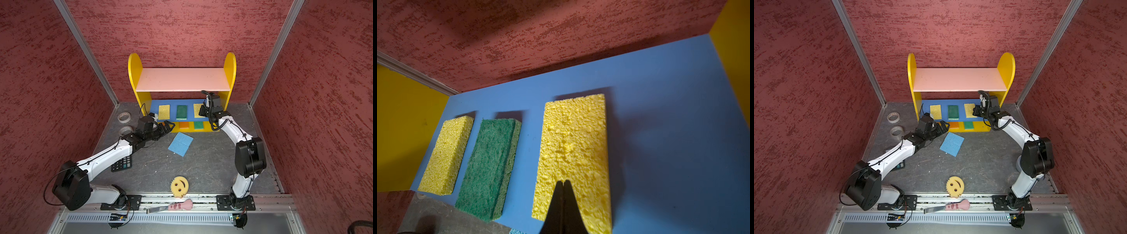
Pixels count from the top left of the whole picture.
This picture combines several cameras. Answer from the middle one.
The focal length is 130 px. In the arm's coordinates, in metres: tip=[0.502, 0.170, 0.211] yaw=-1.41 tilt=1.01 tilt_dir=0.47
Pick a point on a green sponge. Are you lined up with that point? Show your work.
Green sponge: pixel (492, 164)
Spot straight below the gripper: (575, 187)
Gap right in the picture ≈ -0.112 m
Gap up in the picture ≈ 0.026 m
Picture right, in the arm's axes = (cos(yaw), sin(yaw)) = (cos(-1.41), sin(-1.41)) = (0.160, -0.987)
Picture up, in the arm's axes = (-sin(yaw), cos(yaw)) = (0.987, 0.160)
Move = gap right × picture right + gap up × picture up = -0.112 × (0.160, -0.987) + 0.026 × (0.987, 0.160) = (0.008, 0.115) m
Goal = tip + move = (0.502, 0.170) + (0.008, 0.115) = (0.510, 0.285) m
Distance to move = √(0.008² + 0.115²) = 0.115 m
Lined up (within 0.02 m)? 0.115 ≥ 0.02, so no
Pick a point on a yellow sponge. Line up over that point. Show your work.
Yellow sponge: pixel (574, 154)
Spot straight below the gripper: (575, 187)
Gap right in the picture ≈ 0.001 m
Gap up in the picture ≈ 0.028 m
Picture right, in the arm's axes = (cos(yaw), sin(yaw)) = (cos(-1.41), sin(-1.41)) = (0.160, -0.987)
Picture up, in the arm's axes = (-sin(yaw), cos(yaw)) = (0.987, 0.160)
Move = gap right × picture right + gap up × picture up = 0.001 × (0.160, -0.987) + 0.028 × (0.987, 0.160) = (0.028, 0.003) m
Goal = tip + move = (0.502, 0.170) + (0.028, 0.003) = (0.530, 0.173) m
Distance to move = √(0.028² + 0.003²) = 0.028 m
Already lined up (within 0.02 m)? 0.028 ≥ 0.02, so no
